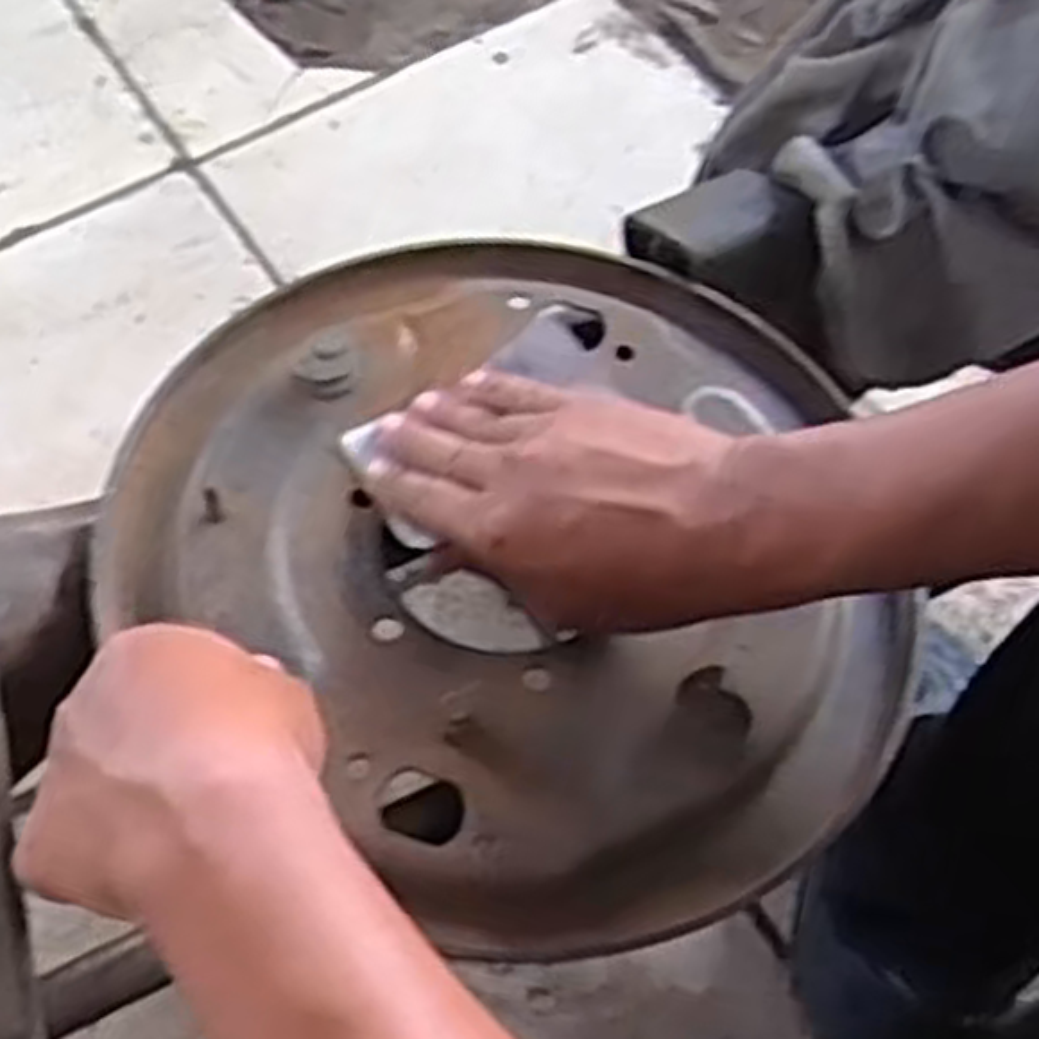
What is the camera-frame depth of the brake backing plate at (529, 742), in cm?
53.8
